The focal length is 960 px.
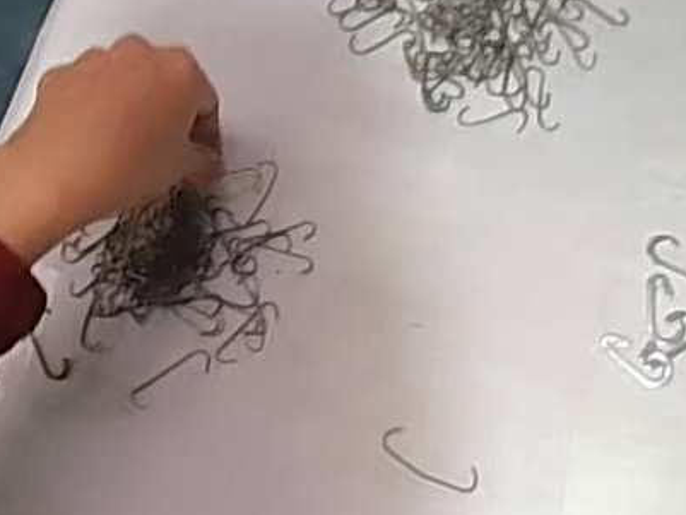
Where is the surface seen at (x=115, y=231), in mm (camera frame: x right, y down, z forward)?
(-117, -13, 490)

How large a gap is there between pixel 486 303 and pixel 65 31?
27.1 cm

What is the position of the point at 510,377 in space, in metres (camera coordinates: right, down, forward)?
(0.083, 0.059, 0.475)

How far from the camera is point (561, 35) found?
532 mm

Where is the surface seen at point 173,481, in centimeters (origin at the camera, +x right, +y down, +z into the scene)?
(-8.1, 10.8, 45.9)

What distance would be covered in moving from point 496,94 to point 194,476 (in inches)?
10.05

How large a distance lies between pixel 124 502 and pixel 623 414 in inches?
9.70

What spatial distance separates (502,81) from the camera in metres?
0.523

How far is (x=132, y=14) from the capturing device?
525 millimetres

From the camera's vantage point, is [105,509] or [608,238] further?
[608,238]

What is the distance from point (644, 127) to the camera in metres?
0.515

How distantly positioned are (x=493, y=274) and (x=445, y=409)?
0.073m

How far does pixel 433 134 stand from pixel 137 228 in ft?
0.538

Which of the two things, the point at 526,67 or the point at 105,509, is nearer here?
the point at 105,509

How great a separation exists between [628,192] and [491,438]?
150 millimetres

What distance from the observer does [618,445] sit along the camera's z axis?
46.9 centimetres

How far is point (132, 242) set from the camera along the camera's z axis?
0.489m

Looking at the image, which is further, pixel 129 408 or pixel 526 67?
pixel 526 67

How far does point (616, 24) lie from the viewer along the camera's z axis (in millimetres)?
534

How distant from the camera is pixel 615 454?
46.8 centimetres

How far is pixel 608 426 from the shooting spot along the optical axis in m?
0.471
